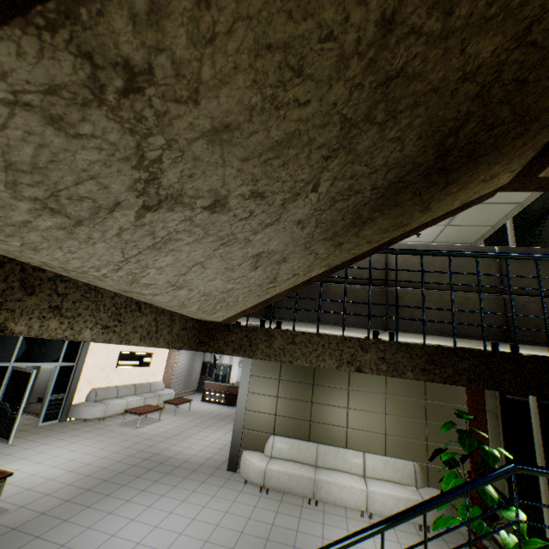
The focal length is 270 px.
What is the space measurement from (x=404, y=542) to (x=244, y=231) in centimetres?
748

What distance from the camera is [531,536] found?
4977 mm

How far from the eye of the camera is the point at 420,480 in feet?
22.1

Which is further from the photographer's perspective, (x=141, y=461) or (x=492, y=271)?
(x=141, y=461)

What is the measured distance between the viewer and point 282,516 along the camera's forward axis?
586cm

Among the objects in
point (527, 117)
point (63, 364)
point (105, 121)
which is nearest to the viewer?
point (105, 121)

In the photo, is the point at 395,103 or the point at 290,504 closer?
the point at 395,103

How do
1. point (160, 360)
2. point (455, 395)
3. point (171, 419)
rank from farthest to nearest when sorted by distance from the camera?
1. point (160, 360)
2. point (171, 419)
3. point (455, 395)

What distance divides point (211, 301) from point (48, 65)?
5.38ft

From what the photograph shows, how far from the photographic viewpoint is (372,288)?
2906mm

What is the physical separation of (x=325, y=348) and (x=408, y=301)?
1036mm

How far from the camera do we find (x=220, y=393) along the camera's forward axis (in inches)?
663

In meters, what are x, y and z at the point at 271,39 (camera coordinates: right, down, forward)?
(-0.01, -0.59, 0.69)

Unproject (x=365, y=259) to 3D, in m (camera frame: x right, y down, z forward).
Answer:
(1.01, -0.17, 3.03)

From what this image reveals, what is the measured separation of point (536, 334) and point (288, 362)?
7.45 ft

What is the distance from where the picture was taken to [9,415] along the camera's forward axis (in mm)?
7934

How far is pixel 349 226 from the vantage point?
1910 millimetres

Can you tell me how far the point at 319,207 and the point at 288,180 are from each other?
14.2 inches

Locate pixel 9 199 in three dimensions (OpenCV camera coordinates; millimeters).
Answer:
(-746, -212, 774)

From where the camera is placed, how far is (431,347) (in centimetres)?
232

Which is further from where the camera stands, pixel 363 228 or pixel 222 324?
pixel 222 324

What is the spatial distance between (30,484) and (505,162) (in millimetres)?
9559

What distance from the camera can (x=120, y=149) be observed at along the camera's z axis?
30.6 inches
